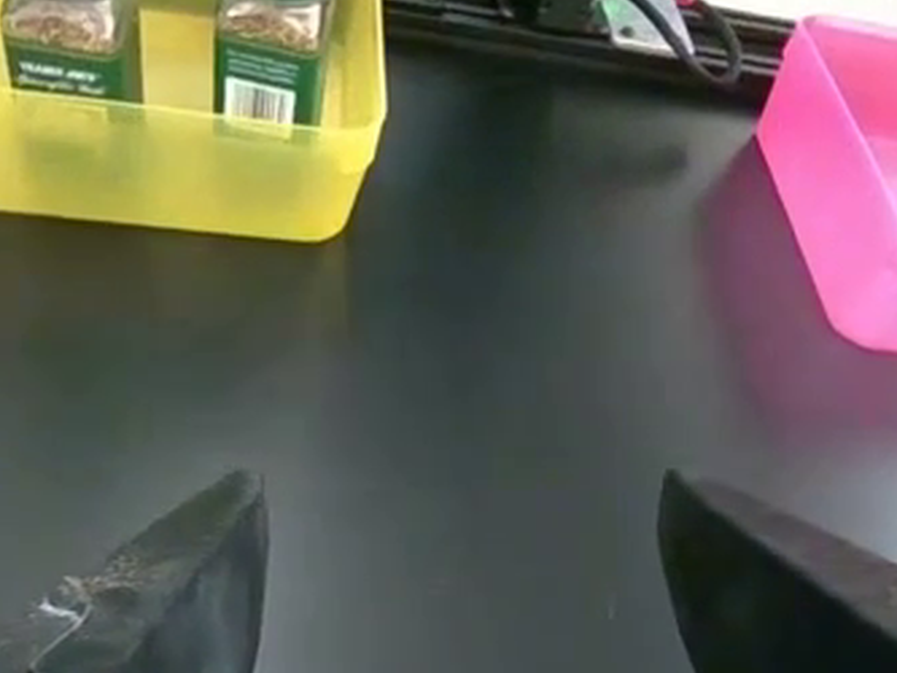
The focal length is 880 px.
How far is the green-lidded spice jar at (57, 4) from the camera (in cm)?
30.7
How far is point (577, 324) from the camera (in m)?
0.386
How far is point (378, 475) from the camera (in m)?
0.320
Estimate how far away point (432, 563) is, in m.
0.302
